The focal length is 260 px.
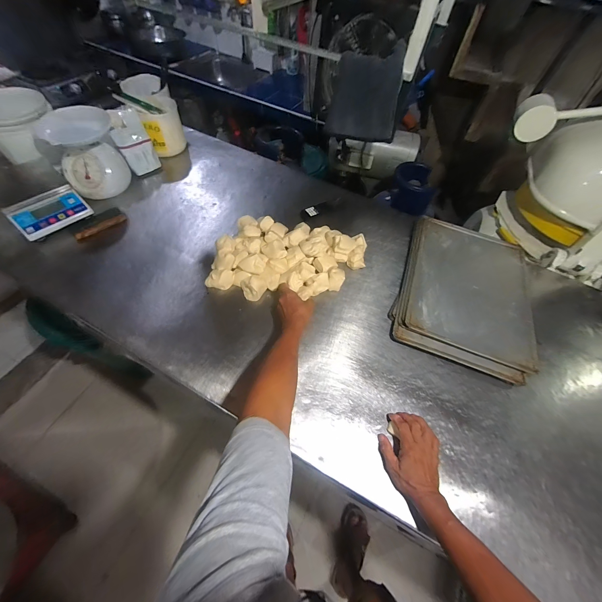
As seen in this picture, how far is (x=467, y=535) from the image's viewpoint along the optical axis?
0.41m

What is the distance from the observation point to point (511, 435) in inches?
22.71

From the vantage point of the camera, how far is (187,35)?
1.99 m

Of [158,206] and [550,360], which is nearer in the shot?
[550,360]

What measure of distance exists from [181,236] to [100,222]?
0.763 feet

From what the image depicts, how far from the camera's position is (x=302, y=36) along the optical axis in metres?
1.70

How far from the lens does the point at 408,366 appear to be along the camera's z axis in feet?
2.12

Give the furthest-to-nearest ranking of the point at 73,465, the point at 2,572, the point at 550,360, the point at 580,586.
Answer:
1. the point at 73,465
2. the point at 2,572
3. the point at 550,360
4. the point at 580,586

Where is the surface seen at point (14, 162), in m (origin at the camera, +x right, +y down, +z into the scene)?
(-0.884, -0.429, 0.805)

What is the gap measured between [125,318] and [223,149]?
79.0cm

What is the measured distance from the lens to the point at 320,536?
111.7 cm

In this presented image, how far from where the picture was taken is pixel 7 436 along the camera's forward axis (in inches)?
44.82

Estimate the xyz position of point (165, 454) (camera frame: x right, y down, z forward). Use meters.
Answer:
(-0.600, 0.681, 1.157)

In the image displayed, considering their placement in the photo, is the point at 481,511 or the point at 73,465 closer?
the point at 481,511

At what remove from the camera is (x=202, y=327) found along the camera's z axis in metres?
0.64

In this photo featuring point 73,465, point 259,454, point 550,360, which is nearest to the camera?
point 259,454

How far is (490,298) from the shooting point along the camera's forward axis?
72.6cm

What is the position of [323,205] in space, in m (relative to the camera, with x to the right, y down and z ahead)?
(0.079, -0.329, 0.899)

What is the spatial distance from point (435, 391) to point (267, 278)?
50.4 cm

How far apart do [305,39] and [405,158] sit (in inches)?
46.90

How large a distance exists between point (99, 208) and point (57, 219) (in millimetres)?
112

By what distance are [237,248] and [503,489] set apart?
2.677 ft
